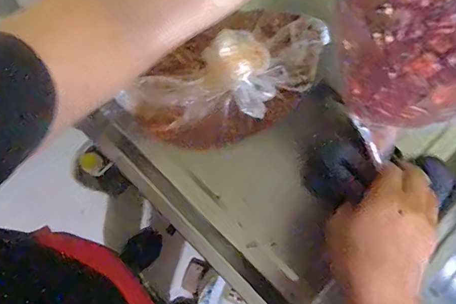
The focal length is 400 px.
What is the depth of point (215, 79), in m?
0.325
